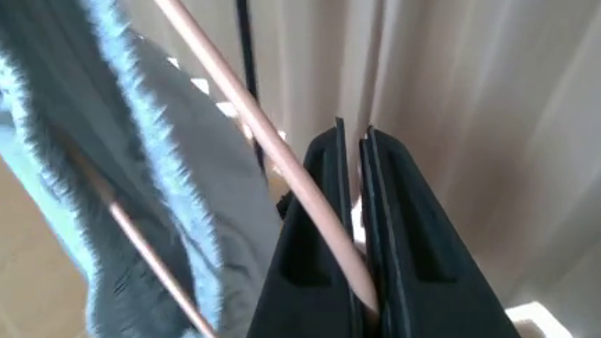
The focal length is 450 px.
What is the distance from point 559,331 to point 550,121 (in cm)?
61.4

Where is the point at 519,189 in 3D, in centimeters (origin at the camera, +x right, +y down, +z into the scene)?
(38.9, 3.7, 78.3)

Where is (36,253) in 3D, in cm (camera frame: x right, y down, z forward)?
(-67.2, 21.6, 118.0)

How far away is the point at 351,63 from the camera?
32.22 inches

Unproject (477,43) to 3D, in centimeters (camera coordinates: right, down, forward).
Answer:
(26.4, -18.7, 65.6)

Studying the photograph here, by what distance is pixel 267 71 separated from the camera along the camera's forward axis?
1.030m

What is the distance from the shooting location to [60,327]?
1.071 meters

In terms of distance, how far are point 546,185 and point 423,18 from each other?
1.168 ft

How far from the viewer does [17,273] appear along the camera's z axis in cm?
115.4

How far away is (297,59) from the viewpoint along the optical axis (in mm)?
884

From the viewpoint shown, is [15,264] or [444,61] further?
[15,264]

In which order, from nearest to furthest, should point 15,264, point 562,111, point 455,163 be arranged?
1. point 562,111
2. point 455,163
3. point 15,264

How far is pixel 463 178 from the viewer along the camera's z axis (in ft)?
2.830

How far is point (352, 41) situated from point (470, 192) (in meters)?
0.373

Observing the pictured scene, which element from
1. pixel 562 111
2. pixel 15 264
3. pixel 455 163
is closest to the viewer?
pixel 562 111

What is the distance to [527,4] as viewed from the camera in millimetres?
564

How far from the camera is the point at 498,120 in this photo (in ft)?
2.322

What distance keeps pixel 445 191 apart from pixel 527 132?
0.296m

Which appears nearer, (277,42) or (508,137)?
(508,137)

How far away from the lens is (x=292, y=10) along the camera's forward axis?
31.45 inches

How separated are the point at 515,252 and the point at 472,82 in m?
0.408

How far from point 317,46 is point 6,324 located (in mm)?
964

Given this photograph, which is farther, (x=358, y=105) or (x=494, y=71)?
(x=358, y=105)
